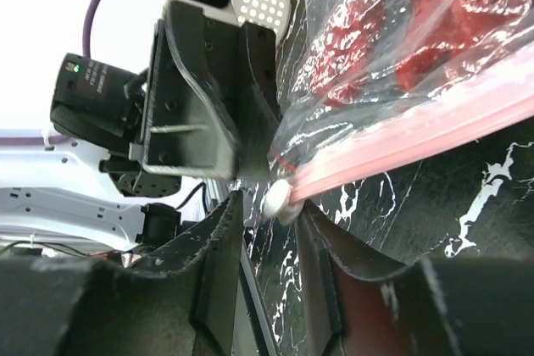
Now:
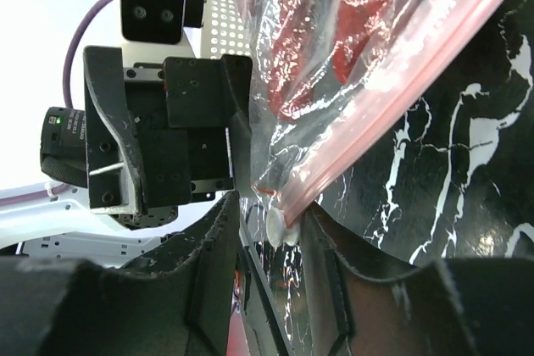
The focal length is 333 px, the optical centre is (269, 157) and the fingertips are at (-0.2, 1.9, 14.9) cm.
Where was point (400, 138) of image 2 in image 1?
[494, 173]
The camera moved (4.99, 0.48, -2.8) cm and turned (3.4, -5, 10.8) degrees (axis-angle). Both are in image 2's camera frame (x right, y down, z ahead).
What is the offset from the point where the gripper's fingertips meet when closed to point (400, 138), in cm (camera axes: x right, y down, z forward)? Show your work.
Same point in image 1: (494, 173)
Lens distortion: small
With the camera's turn undone = (494, 173) rotated by (-3.4, 5, -10.8) degrees = (540, 146)
Shift in x = 540 - 400 = 140 px
Pixels from centre = 540 - 269 = 271 px
Depth = (focal length * move right - pixels from centre * move ahead) / shift = (333 * 4.99 - 271 * (-2.8)) / 140 = (1661.67 - (-758.8)) / 140 = 2420.47 / 140 = 17.3 cm
Right of the camera = (x - centre x) * depth / focal length = (400 - 269) * 17.3 / 333 = 6.8 cm
Down from the camera = (y - centre y) * depth / focal length = (138 - 157) * 17.3 / 333 = -1.0 cm
From the fingertips = (right, down, depth) - fingertips = (6.8, -1.0, 17.3) - (-0.2, 1.9, 14.9) = (7.0, -2.9, 2.4) cm
Would the fingertips close on that exact spot? no
